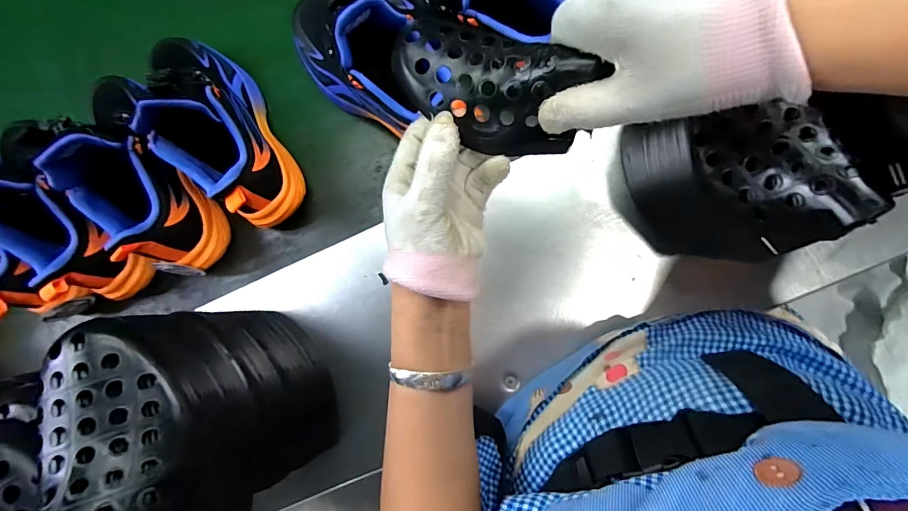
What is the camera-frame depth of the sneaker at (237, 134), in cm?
44.0
